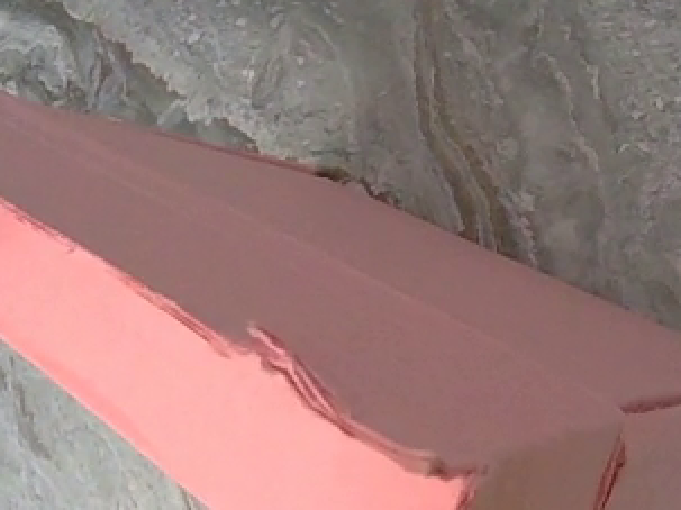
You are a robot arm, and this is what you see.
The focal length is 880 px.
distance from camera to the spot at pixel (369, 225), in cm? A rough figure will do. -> around 19 cm
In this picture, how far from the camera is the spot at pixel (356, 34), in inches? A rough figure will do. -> around 10 in
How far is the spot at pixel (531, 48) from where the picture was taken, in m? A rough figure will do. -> around 0.23 m
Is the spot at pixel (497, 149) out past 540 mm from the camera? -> nope
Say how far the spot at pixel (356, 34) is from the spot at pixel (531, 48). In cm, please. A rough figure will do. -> around 6 cm
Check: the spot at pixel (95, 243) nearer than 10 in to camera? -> yep
